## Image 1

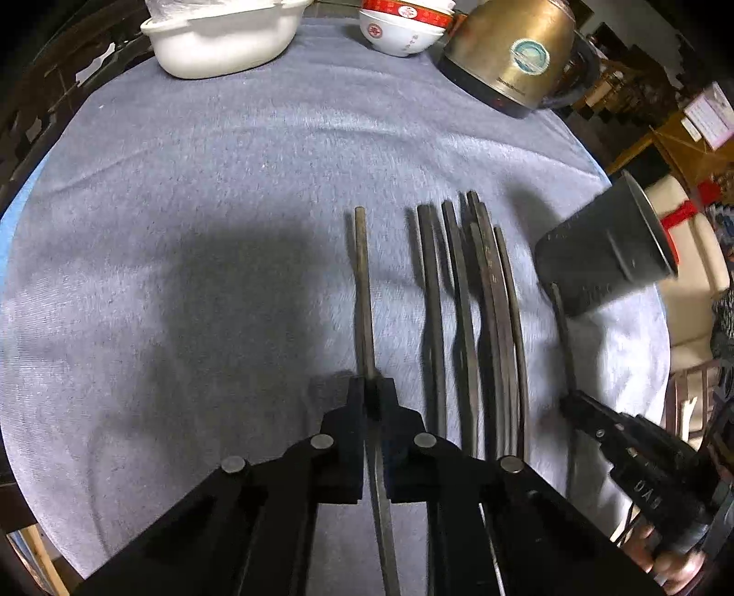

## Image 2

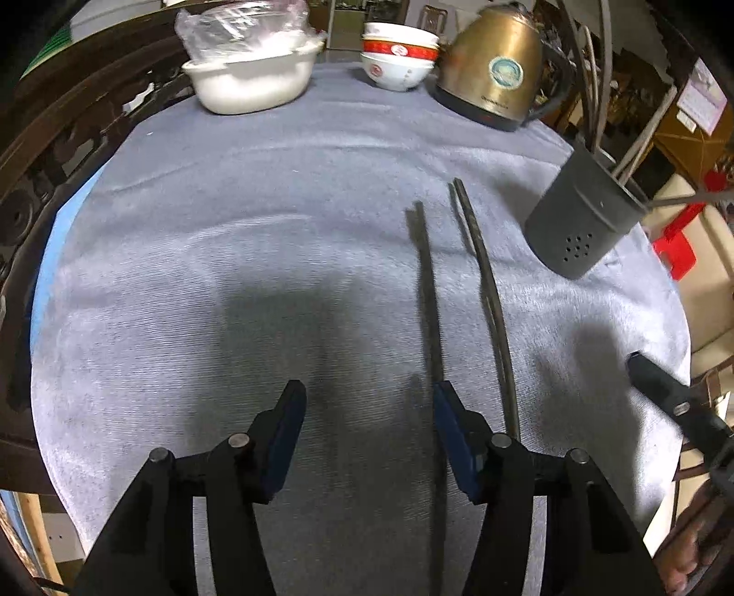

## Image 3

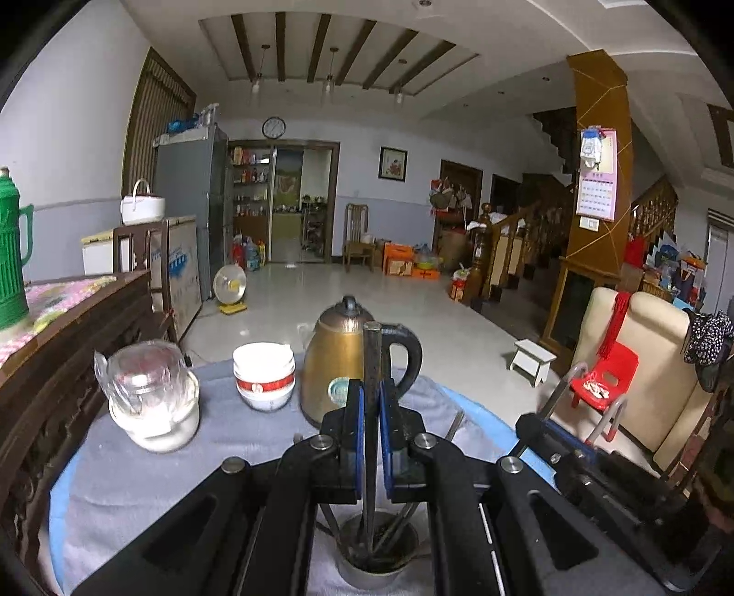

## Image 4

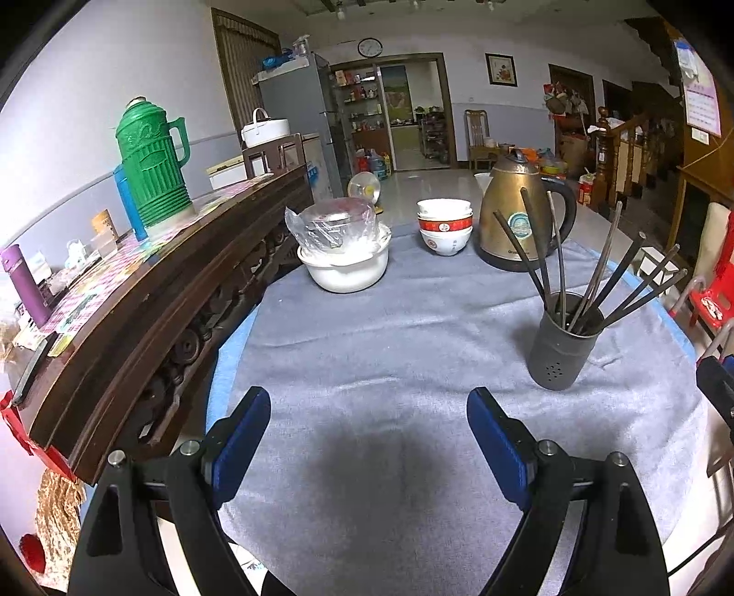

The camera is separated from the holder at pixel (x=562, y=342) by 25.0 cm.
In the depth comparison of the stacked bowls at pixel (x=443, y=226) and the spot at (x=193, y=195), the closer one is the stacked bowls at pixel (x=443, y=226).
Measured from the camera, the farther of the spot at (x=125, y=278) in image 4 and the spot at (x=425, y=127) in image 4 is the spot at (x=425, y=127) in image 4.
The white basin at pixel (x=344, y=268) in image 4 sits 48.1 cm from the camera.
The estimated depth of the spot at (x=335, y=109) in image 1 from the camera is 19.3 cm.
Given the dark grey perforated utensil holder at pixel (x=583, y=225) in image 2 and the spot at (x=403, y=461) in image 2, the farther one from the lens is the dark grey perforated utensil holder at pixel (x=583, y=225) in image 2.
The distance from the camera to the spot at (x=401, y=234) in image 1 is 17.0 cm.
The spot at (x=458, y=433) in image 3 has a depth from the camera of 48.6 cm.
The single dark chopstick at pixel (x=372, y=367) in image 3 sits 11.1 cm from the camera.
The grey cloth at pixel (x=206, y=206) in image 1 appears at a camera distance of 14.3 cm.
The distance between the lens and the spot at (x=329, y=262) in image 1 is 15.3 cm.
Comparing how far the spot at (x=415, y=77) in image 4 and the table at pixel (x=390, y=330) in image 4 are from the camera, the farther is the spot at (x=415, y=77) in image 4.
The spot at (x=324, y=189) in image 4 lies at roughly 232.9 cm from the camera.
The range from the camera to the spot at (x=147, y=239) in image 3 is 111.8 cm.
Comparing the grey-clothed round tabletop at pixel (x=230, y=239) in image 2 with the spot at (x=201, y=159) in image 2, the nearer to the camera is the grey-clothed round tabletop at pixel (x=230, y=239) in image 2.
